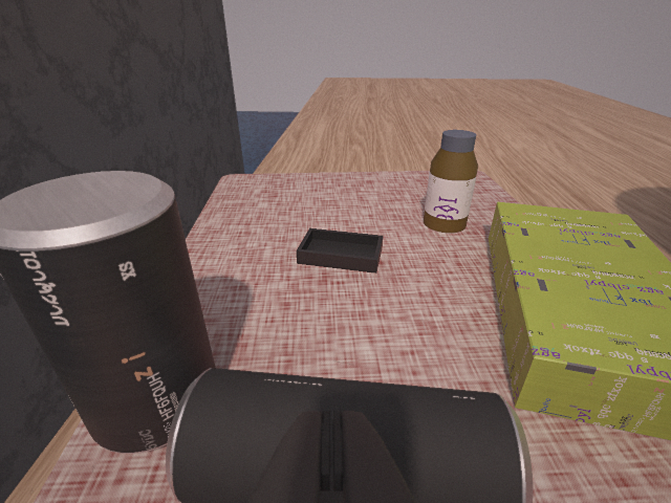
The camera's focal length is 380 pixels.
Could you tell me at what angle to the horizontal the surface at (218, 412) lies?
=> 16 deg
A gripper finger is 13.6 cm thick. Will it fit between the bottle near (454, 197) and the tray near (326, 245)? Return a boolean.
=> False
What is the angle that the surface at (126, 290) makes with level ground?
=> 90 deg
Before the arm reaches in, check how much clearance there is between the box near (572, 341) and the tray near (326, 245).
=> 9.4 cm
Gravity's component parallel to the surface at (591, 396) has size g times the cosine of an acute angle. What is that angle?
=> 0 deg
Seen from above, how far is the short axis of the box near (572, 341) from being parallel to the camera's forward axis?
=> 75 deg
